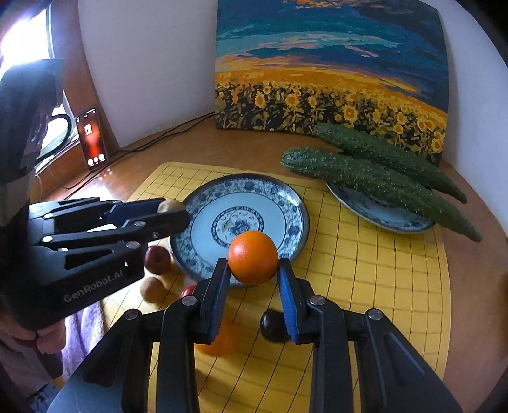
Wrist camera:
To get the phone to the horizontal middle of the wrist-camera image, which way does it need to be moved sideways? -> right
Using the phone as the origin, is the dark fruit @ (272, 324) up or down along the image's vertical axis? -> down
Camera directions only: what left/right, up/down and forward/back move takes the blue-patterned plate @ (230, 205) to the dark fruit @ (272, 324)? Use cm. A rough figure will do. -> right: 4 / down: 9 / back: 11
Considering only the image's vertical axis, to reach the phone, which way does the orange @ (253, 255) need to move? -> up
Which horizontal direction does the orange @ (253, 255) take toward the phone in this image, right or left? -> left
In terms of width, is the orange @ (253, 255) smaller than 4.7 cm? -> yes
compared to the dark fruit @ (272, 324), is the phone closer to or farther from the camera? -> farther
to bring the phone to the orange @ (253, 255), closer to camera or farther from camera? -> closer
